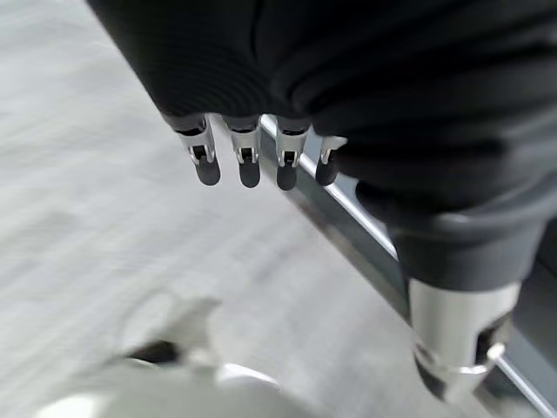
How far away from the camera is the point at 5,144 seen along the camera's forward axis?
565 millimetres

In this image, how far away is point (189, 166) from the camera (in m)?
0.658

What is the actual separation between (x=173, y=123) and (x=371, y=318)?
0.658 meters

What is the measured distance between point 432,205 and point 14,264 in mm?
699

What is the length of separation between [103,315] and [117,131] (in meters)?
0.420

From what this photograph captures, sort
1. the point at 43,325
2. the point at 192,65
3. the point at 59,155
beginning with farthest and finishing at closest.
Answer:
the point at 59,155, the point at 43,325, the point at 192,65

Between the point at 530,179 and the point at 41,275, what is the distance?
68.5cm

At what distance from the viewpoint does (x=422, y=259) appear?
61mm

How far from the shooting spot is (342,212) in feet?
2.406

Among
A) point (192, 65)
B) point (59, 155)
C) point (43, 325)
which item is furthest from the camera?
point (59, 155)

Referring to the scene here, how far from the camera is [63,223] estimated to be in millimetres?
547

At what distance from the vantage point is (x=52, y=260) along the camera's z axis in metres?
0.521

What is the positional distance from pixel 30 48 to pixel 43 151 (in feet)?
1.051

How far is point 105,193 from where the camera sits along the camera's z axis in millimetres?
587

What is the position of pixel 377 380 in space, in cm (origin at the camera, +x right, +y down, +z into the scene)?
(21.1, 34.1, 60.7)

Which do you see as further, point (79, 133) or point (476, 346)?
point (79, 133)

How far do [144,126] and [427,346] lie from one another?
75.4 cm

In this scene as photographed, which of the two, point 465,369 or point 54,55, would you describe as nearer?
point 465,369

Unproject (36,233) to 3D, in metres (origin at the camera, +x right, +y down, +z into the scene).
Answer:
(-0.482, 0.011, 0.528)

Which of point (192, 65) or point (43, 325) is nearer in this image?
point (192, 65)

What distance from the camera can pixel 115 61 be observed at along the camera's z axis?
0.712 m

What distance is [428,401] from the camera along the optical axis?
2.034 feet

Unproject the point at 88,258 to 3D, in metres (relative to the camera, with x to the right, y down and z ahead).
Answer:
(-0.385, 0.060, 0.539)
